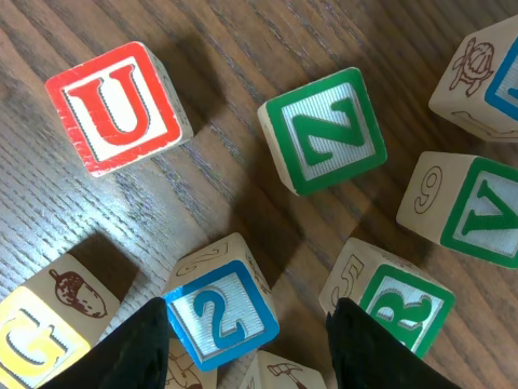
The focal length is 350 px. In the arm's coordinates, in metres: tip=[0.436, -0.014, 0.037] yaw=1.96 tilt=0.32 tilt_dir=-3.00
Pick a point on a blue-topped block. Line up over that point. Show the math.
Blue-topped block: at (217, 293)
Spot straight below the gripper: (240, 297)
Offset right in the picture ≈ -0.007 m
Offset up in the picture ≈ 0.001 m
Picture right, in the arm's axes = (cos(yaw), sin(yaw)) = (cos(1.96), sin(1.96)) = (-0.379, 0.925)
Picture up, in the arm's axes = (-sin(yaw), cos(yaw)) = (-0.925, -0.379)
Move = offset right × picture right + offset up × picture up = -0.007 × (-0.379, 0.925) + 0.001 × (-0.925, -0.379) = (0.002, -0.007) m
Target = tip + move = (0.436, -0.014) + (0.002, -0.007) = (0.438, -0.021) m
Distance to move = √(0.002² + (-0.007)²) = 0.007 m
Lined up to begin with (within 0.02 m)? 0.007 < 0.02, so yes
